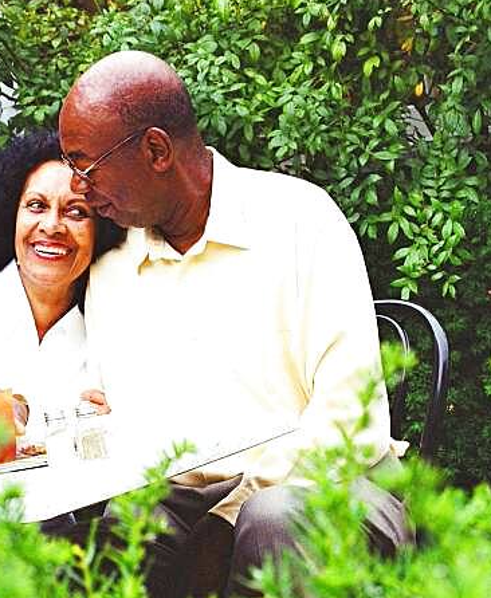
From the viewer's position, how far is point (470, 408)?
4.44m

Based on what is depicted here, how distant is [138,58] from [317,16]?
65.8 inches

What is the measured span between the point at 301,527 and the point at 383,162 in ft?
12.2

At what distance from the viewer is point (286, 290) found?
3.06 m

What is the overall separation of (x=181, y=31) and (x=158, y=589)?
2304 mm

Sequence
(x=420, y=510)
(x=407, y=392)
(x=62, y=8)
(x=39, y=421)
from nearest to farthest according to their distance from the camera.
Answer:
(x=420, y=510) < (x=39, y=421) < (x=407, y=392) < (x=62, y=8)

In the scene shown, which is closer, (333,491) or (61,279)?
(333,491)

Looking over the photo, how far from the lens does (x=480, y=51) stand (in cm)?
447

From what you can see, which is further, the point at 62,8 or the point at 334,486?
the point at 62,8

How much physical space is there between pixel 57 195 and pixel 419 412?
155cm

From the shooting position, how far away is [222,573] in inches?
119

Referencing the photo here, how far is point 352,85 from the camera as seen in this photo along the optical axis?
4714 mm

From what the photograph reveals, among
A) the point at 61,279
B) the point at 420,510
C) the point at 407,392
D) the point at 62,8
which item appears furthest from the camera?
the point at 62,8

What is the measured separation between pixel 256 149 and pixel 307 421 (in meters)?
2.02

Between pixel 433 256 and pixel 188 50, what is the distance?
101 cm

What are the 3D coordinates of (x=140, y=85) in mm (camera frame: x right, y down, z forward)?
(-206, -419, 3062)

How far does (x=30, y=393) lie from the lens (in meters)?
3.18

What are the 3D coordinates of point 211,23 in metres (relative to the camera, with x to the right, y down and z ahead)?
(-0.10, -0.85, 4.78)

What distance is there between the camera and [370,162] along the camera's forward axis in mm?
4603

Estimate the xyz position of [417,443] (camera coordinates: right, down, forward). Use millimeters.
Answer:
(482, 403, 4340)

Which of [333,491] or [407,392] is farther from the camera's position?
[407,392]

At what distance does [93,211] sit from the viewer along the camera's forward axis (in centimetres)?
333

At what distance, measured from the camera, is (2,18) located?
16.8ft
